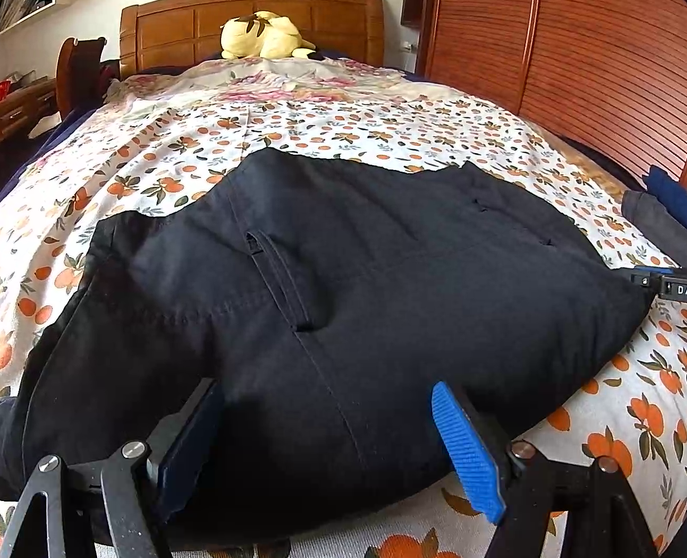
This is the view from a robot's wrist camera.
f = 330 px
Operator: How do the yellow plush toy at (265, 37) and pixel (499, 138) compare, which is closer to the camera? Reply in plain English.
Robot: In the depth comparison of the yellow plush toy at (265, 37) and pixel (499, 138), the closer one is pixel (499, 138).
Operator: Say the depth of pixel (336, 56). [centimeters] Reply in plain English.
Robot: The distance between the lens and pixel (336, 56) is 140.5 cm.
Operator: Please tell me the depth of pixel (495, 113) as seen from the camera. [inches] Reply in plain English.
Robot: From the lens, pixel (495, 113) is about 28.9 in away.
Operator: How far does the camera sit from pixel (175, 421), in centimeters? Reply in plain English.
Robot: Pixel (175, 421) lies at roughly 8.3 cm from the camera.
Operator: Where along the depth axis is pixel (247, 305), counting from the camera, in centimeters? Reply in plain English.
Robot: From the viewpoint of this photo, pixel (247, 305) is 17.3 cm away.
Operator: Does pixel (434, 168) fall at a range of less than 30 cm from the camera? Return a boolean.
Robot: False
